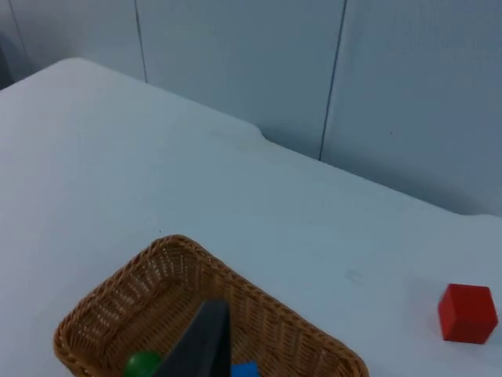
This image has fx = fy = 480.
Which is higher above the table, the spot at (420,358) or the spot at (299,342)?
The spot at (299,342) is higher.
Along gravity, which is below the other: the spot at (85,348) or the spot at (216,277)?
It's the spot at (85,348).
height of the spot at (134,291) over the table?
It's 1.4 inches up.
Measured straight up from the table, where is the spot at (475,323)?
It's 1.8 inches up.
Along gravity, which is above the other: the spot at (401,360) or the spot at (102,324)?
The spot at (102,324) is higher.
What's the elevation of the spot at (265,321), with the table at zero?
It's 1.8 inches up.
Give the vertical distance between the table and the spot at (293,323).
It's 2.6 inches up.
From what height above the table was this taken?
The camera is at 19.8 inches.
